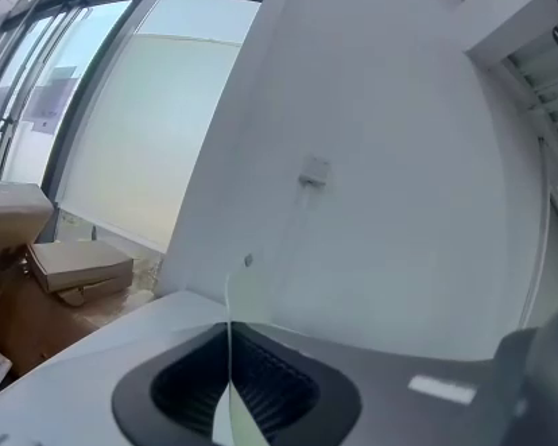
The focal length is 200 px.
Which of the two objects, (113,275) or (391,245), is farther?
(391,245)

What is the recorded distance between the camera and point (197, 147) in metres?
0.928

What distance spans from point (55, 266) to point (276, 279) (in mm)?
626

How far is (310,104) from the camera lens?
673mm

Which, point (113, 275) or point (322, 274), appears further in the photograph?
point (322, 274)

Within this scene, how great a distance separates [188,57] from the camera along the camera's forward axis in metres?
0.926

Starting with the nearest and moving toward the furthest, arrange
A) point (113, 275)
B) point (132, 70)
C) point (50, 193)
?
point (113, 275) → point (50, 193) → point (132, 70)

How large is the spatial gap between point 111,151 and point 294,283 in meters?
1.158

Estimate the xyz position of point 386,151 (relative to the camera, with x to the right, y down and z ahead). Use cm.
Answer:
(40.0, -25.8, 72.1)

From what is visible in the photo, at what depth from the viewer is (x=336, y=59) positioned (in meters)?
0.694

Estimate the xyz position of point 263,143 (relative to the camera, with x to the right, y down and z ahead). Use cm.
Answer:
(-4.5, -26.0, 64.5)

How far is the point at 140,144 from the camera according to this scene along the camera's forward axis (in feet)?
2.908

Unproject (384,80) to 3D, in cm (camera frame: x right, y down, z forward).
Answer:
(45.8, -57.6, 73.0)

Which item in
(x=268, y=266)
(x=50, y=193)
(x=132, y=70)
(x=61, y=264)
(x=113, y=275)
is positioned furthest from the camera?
(x=132, y=70)

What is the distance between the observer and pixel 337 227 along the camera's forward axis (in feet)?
2.253

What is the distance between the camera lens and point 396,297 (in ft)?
2.386

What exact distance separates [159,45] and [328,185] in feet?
4.413

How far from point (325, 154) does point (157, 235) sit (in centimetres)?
85.6

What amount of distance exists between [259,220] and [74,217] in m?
1.126

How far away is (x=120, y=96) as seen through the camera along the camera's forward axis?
33.90 inches

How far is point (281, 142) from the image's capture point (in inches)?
25.80

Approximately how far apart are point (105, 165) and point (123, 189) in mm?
198

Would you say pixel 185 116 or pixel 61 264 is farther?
pixel 185 116
